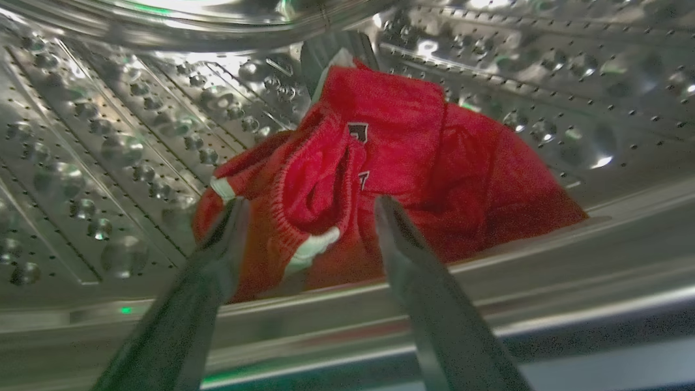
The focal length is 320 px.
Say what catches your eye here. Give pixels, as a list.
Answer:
- steel drum (85, 157)
- bunched red garment (418, 157)

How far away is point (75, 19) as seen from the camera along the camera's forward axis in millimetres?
221

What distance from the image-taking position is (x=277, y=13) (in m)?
0.295

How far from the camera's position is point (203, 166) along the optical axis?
22.9cm

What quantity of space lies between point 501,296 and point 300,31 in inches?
11.26

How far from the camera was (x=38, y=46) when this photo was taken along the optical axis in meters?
0.206

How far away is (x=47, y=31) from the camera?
0.210 meters

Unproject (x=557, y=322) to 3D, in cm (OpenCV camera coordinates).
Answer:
(6.3, 3.9, 10.2)

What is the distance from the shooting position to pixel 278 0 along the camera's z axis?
288 millimetres

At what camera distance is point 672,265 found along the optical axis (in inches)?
3.86

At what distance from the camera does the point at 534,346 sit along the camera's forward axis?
0.330ft

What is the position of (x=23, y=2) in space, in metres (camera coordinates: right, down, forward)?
(-0.233, -0.140, 0.197)
